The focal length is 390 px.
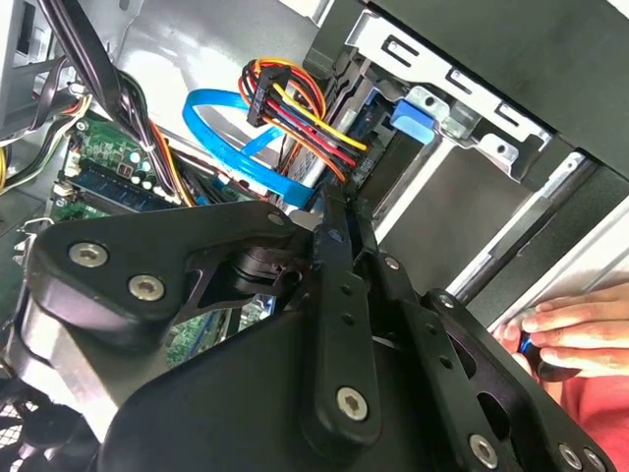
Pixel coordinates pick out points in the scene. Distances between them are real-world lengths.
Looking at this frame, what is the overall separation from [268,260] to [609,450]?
2.066 ft

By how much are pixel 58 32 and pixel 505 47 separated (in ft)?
0.564

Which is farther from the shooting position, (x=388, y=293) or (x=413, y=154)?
(x=413, y=154)

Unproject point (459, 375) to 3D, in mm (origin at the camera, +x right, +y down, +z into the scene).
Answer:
(31, 29, 81)

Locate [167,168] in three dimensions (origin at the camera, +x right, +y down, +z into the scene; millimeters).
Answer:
(-91, -41, 245)

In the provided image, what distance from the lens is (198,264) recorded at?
9.0 cm

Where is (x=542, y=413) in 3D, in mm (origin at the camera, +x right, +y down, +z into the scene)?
(52, 41, 87)

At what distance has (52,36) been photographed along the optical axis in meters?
0.261

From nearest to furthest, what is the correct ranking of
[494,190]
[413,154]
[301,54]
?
1. [413,154]
2. [494,190]
3. [301,54]

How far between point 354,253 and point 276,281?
31 millimetres

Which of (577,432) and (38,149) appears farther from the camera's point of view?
(38,149)

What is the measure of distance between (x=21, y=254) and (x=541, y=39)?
37.3 centimetres

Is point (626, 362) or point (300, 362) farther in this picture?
point (626, 362)

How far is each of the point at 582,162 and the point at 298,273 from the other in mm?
117

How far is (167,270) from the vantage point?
3.04 inches

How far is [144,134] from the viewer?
23.1cm

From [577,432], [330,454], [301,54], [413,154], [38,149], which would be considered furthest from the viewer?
[38,149]

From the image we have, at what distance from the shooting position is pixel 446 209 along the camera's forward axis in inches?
9.48

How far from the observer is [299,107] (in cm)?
15.0

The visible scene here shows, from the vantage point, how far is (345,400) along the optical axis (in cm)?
6.3

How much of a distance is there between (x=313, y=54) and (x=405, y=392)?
0.103 m

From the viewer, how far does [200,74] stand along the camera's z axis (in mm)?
287

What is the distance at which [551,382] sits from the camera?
0.390 m
